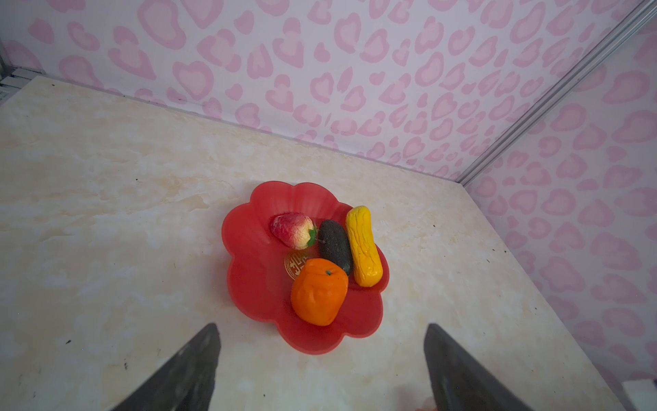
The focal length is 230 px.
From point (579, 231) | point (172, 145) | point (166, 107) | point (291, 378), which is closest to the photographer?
point (291, 378)

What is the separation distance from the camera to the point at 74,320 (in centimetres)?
22.7

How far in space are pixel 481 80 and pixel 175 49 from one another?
2.342 feet

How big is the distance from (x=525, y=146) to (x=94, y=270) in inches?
41.19

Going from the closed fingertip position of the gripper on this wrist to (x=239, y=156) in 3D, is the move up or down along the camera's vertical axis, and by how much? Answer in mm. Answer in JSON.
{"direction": "up", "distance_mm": 142}

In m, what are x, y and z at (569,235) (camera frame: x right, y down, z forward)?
(0.675, 0.076, 0.620)

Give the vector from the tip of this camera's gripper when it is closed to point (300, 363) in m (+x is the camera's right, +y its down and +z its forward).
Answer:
(-0.024, 0.131, 0.189)

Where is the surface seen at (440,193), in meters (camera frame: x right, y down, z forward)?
(0.380, -0.034, 0.725)

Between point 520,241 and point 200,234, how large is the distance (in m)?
0.89

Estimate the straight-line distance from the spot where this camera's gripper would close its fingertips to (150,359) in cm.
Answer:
24.0

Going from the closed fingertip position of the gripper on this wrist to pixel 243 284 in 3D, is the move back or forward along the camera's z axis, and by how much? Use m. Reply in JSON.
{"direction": "forward", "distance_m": 0.182}

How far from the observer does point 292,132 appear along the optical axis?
0.60 m

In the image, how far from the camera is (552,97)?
65.5 centimetres

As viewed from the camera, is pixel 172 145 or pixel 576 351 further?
pixel 576 351

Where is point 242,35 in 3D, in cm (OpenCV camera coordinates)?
(-14.7, -29.9, 43.3)

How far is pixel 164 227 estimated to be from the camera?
0.32 m

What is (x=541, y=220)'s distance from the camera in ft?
2.21

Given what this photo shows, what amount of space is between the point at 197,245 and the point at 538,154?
93.2 cm

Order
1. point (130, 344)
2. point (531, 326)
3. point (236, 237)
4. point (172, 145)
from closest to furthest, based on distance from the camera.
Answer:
1. point (130, 344)
2. point (236, 237)
3. point (172, 145)
4. point (531, 326)

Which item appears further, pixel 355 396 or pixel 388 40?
pixel 388 40

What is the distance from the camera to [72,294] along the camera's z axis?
0.24 meters

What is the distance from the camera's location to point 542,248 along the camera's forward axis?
2.186 ft

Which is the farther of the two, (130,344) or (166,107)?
(166,107)

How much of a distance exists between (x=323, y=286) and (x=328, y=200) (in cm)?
17.6

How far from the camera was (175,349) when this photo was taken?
244 mm

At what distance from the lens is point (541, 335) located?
501 mm

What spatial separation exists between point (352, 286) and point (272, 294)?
125 mm
